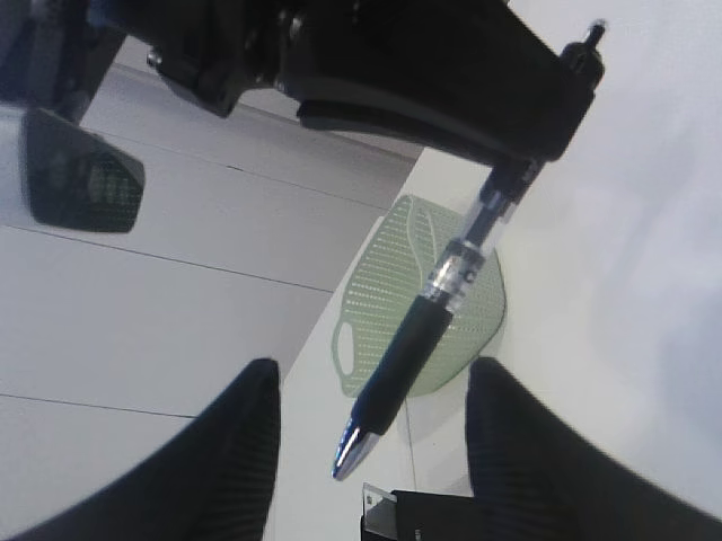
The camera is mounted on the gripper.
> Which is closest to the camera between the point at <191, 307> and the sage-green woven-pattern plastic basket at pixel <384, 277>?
the sage-green woven-pattern plastic basket at pixel <384, 277>
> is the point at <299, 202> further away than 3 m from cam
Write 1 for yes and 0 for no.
0
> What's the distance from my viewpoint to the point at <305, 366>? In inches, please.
approximately 44.3 in
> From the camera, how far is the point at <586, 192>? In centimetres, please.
approximately 43.1 cm
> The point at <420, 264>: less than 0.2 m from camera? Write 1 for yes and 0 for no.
0
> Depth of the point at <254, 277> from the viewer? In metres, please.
approximately 1.395 m
